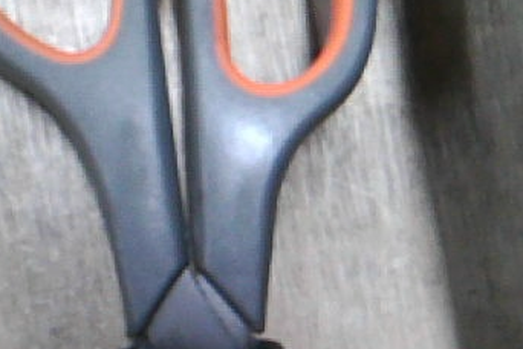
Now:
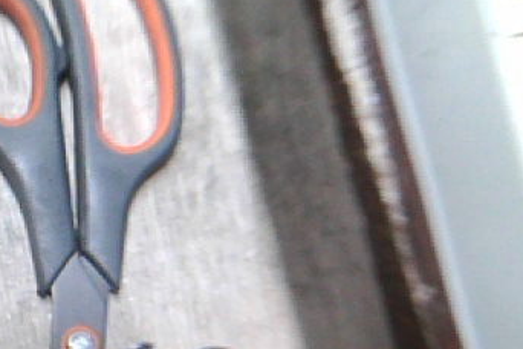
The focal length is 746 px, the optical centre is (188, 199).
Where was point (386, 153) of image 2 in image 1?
out of view
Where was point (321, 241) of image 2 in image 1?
[505, 244]
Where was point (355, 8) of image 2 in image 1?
out of view
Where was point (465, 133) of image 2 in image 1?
out of view
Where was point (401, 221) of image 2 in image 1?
out of view
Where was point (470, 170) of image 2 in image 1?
out of view
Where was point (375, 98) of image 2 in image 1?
out of view
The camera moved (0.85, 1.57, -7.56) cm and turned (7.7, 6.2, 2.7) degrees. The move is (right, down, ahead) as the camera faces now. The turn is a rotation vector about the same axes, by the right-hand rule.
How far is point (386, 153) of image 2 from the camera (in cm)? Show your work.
Match in image 1: out of view, so can't triangulate
Estimated depth ≈ 16.0 cm
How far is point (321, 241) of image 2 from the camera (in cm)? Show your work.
Match in image 1: (505, 244)
Lens distortion: small
Without the rotation = (505, 244) rotated by (-7.7, -6.2, -2.7) degrees = (422, 329)
Disparity in x = 422 − 321 = 101 px
Pixels from centre = 422 − 188 = 234 px
Depth = (focal length × move right − pixels from centre × move ahead) ÷ disparity = (746 × 0.85 − 234 × (-7.56)) ÷ 101 = (634.1 − (-1769.04)) ÷ 101 = 2403.14 ÷ 101 = 23.8 cm
